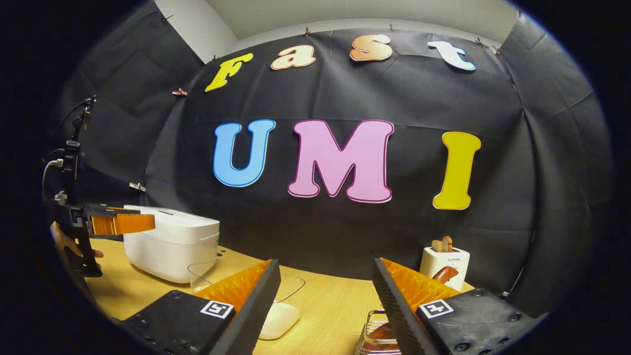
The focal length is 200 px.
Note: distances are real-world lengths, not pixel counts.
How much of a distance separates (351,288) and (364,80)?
88.9 cm

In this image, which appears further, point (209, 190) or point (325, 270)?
point (209, 190)

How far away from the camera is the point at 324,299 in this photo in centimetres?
44.9

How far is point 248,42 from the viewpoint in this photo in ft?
4.402

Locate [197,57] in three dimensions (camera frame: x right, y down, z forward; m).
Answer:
(-0.900, -1.011, 0.966)

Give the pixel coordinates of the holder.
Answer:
(378, 344)

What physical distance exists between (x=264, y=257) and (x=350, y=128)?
0.696 metres

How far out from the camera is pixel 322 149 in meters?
0.671

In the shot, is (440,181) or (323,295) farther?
(440,181)

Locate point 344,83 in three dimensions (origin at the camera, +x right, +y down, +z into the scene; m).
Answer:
(0.116, -0.440, 0.698)

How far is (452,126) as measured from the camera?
0.537 meters

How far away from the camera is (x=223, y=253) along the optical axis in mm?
746

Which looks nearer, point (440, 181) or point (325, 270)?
point (440, 181)

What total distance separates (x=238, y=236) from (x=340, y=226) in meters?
0.472

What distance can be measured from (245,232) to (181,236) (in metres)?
0.438

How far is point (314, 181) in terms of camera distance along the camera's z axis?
0.675 metres

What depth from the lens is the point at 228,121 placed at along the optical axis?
0.817m

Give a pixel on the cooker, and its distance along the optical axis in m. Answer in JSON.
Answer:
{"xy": [171, 244], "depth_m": 0.332}

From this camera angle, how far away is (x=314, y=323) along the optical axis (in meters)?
0.306
